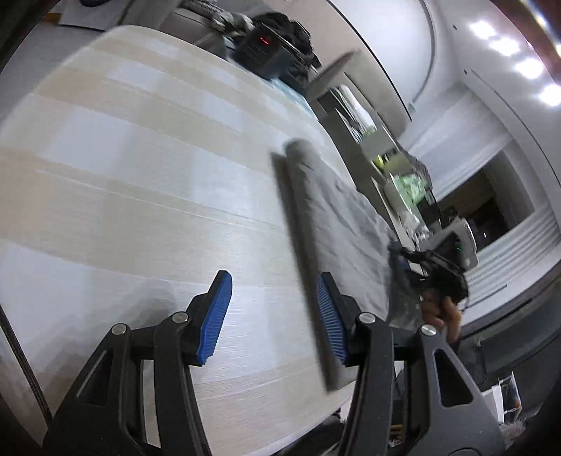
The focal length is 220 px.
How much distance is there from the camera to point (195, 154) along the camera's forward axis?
0.763ft

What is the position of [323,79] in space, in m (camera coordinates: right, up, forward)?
(0.602, 1.793, 2.272)

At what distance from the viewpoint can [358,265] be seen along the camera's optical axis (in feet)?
1.051

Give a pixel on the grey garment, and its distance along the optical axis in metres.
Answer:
(337, 225), 0.330 metres

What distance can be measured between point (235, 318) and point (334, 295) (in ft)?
0.352

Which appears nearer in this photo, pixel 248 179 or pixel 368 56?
pixel 248 179

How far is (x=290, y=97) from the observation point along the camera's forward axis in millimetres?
1089

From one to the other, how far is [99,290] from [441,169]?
4.142 metres

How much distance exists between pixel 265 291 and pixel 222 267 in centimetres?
5.1

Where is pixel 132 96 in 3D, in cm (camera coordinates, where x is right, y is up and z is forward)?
(-18.6, 15.9, 19.7)

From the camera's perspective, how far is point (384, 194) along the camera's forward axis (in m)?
0.622

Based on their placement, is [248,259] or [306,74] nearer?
[248,259]

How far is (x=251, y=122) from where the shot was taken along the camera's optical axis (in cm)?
36.7

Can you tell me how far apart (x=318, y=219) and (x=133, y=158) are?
0.801 ft

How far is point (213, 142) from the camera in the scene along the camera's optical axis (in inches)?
10.39

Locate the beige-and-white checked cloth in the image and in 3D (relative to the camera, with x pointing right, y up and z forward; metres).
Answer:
(123, 182), at (-0.135, 0.033, 0.154)

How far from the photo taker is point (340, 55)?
2.026 meters

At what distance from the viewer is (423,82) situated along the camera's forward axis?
2.467m

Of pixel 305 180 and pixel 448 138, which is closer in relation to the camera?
pixel 305 180
